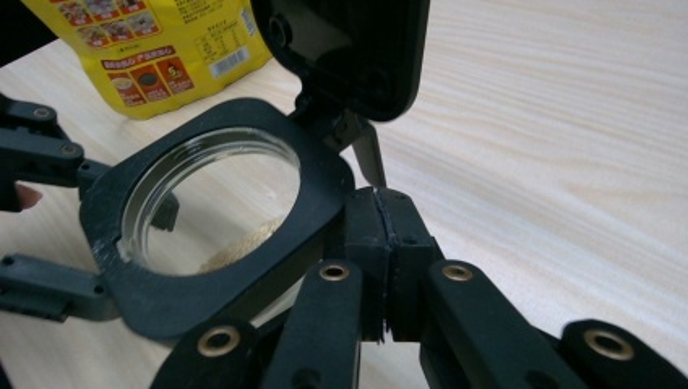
Range to the flipped-up lid seen at <349, 47>, in cm? Just the number.
Answer:
10.3
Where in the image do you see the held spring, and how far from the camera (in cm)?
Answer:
not found
Depth of pixel <412, 320> from the viewer, in cm? Just the number.
Answer:
7.8
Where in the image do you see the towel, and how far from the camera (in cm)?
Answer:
not found
